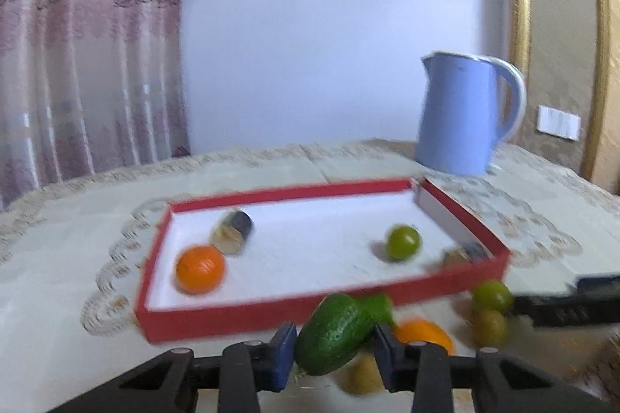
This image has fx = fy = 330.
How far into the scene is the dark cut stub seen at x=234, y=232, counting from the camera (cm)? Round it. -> 29
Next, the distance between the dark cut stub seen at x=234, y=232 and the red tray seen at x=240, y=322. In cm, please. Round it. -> 10
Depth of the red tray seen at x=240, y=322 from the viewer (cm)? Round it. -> 21
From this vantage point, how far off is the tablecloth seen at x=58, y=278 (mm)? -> 259
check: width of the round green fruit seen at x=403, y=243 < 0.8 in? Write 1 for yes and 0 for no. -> 0
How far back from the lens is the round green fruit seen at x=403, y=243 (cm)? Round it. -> 30
